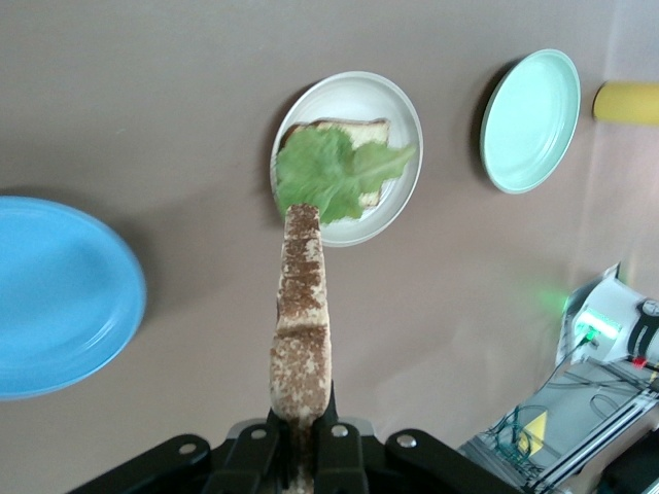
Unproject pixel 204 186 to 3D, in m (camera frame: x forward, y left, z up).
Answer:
(0.416, 0.134, 0.068)

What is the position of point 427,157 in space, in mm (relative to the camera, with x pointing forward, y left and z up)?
(542, -129, 127)

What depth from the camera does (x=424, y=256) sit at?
611mm

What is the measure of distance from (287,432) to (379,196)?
41.6 cm

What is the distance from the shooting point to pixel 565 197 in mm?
730

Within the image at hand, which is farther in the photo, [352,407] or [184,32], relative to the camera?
[352,407]

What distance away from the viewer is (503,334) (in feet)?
2.639

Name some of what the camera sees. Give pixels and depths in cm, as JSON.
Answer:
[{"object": "lettuce leaf", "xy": [335, 175], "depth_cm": 44.6}]

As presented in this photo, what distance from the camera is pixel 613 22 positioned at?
0.612 metres

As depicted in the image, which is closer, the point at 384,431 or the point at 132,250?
the point at 132,250

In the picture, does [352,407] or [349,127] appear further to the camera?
[352,407]

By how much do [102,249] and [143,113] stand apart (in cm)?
13.4

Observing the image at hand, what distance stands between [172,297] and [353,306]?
25.1 centimetres

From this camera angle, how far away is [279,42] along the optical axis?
39.9 centimetres

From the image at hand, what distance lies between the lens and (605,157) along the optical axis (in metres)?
0.742

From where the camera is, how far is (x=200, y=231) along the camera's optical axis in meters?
0.432

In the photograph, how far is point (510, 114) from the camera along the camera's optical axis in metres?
0.578

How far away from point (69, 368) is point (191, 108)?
0.291 metres
